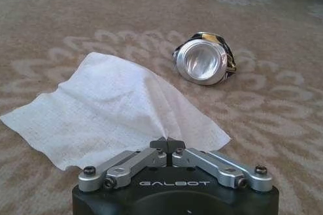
For a 51 millimetres opening, is the silvery can @ 204,59 narrow enough? Reply YES or NO.
=> NO
Please identify which of the white napkin @ 110,108 and the silvery can @ 204,59 is nearest the camera.
=> the white napkin
